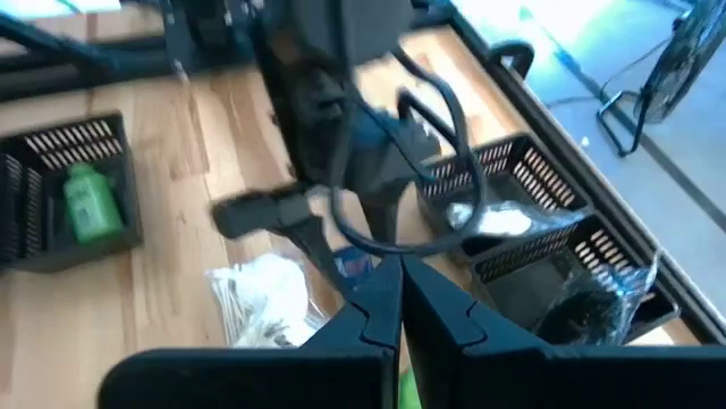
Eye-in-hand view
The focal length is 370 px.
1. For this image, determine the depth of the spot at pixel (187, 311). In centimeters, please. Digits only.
33.5
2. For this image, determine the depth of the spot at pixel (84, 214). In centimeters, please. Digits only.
34.7
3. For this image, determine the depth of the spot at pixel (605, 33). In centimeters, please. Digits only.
212.7
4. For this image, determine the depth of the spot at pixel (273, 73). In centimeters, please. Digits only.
23.3
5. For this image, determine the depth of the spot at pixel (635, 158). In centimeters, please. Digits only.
161.0
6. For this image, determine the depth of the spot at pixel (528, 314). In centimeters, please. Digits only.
35.6
